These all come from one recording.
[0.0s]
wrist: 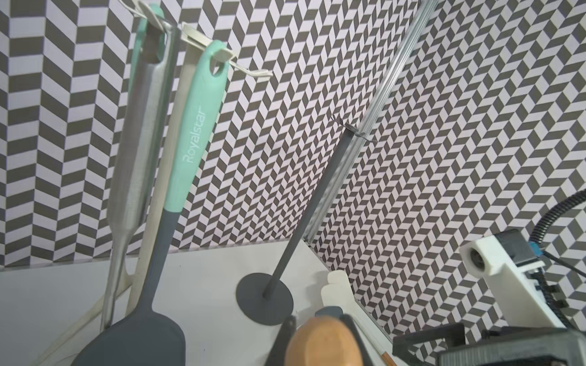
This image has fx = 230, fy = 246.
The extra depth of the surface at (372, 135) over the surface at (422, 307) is 0.161 meters.
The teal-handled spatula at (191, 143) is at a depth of 0.152 meters.
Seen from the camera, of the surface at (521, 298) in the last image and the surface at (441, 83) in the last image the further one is the surface at (441, 83) in the last image.
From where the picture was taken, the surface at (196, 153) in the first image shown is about 0.156 meters away.
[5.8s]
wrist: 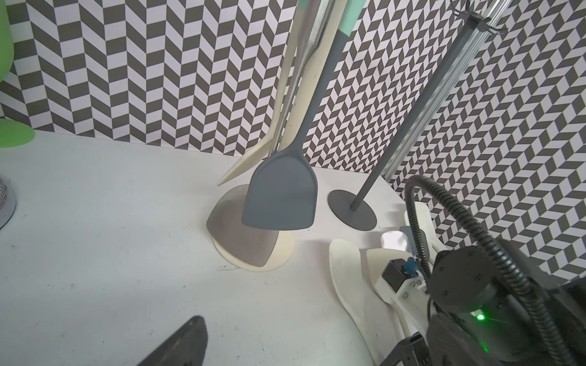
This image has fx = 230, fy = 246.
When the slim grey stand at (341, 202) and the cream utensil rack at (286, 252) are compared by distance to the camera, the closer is the cream utensil rack.
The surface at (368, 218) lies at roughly 0.563 meters from the camera.
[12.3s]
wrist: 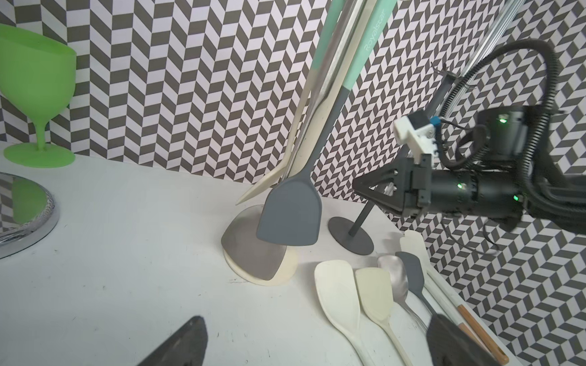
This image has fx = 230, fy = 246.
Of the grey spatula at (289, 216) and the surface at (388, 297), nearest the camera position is the grey spatula at (289, 216).
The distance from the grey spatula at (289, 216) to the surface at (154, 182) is 0.318 meters.
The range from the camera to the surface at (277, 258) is 0.384 meters.
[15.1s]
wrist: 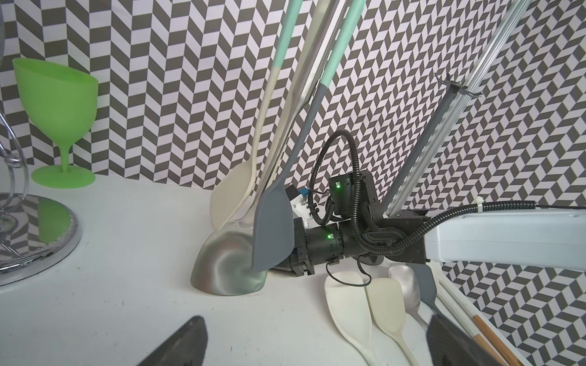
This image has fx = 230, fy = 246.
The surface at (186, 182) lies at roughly 0.549 meters from the camera.
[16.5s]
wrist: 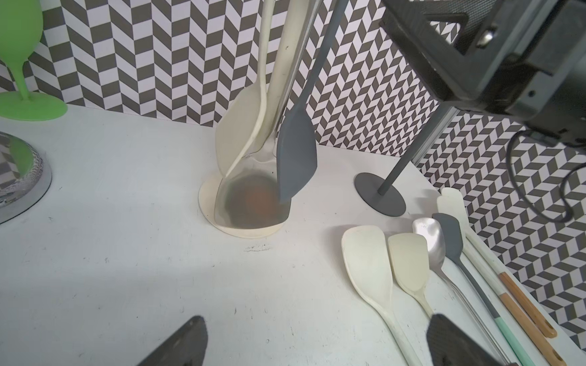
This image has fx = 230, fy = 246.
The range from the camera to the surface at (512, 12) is 0.112 meters.
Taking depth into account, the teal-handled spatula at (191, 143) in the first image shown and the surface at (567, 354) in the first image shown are 0.250 meters apart.
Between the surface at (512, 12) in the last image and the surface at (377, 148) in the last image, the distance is 0.628 meters.
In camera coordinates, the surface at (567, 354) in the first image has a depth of 0.112 meters.
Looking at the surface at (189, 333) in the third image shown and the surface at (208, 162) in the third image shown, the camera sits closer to the surface at (189, 333) in the third image shown.
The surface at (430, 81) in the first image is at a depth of 0.637 meters.
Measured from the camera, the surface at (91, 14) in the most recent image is 0.343 meters away.
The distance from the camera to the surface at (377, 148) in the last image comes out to 0.718 meters.
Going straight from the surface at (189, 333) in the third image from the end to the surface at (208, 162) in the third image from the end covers 0.512 meters.
